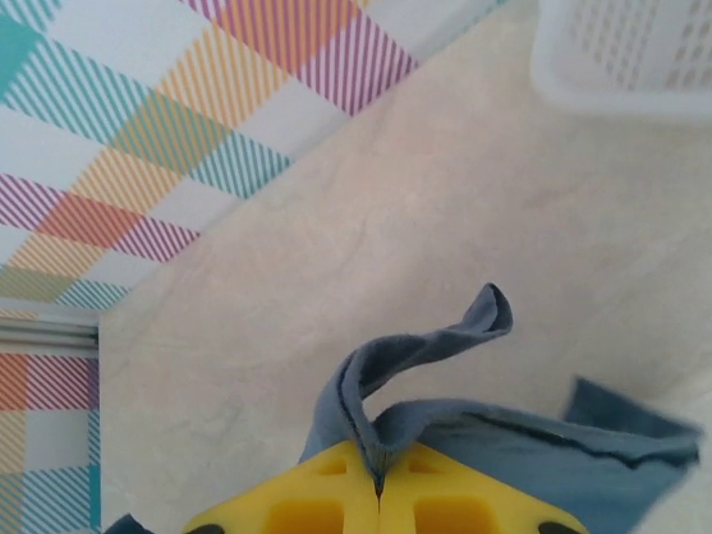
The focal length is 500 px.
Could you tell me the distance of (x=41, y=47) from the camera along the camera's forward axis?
39.5cm

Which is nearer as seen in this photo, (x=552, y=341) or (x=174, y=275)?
(x=552, y=341)

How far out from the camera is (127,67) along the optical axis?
0.426 metres

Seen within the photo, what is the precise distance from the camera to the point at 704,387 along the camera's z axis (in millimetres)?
284

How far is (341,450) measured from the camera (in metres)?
0.084

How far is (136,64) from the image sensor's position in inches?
16.76

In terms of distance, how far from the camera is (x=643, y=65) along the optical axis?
0.328 m

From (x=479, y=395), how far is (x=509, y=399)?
23mm

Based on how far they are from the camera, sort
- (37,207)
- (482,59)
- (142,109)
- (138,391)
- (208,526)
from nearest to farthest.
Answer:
(208,526)
(482,59)
(142,109)
(37,207)
(138,391)

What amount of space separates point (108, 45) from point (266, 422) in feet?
1.203

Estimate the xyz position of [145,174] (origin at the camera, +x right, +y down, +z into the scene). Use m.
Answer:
(-0.225, -0.099, 0.543)

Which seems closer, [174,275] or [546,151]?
[546,151]

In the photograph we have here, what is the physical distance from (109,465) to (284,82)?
0.570 metres

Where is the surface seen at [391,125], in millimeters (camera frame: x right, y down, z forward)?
(35, -135, 485)

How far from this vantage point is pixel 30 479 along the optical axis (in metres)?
0.698

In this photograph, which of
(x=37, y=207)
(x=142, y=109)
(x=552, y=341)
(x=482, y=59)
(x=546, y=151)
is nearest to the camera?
(x=552, y=341)

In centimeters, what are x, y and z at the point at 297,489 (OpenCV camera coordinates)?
(-0.8, 3.2, 7.2)

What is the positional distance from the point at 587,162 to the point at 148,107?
0.379 meters

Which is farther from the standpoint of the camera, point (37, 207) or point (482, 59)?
point (37, 207)

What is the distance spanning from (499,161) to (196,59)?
0.269m

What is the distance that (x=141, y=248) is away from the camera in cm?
66.4

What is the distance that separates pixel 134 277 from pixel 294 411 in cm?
37.2

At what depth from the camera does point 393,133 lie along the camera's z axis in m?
0.482
